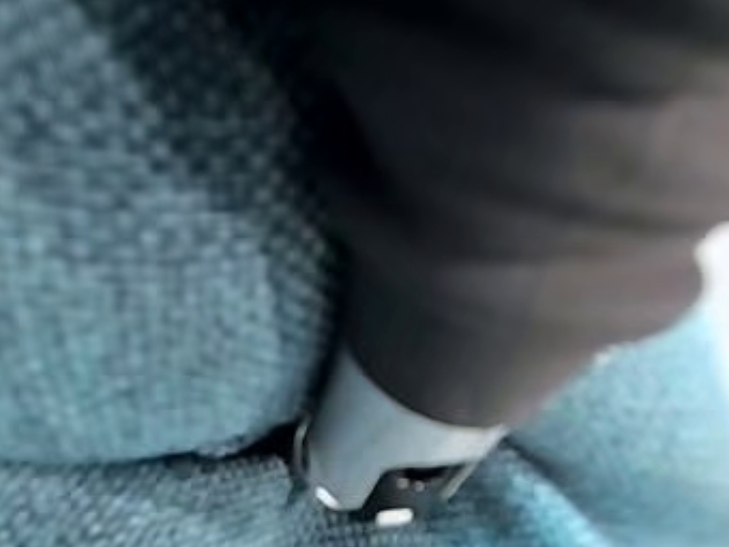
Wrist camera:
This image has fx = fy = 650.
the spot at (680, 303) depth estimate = 66 mm
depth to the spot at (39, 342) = 66 mm
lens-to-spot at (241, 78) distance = 66 mm
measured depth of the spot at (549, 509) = 96 mm
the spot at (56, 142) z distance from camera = 61 mm
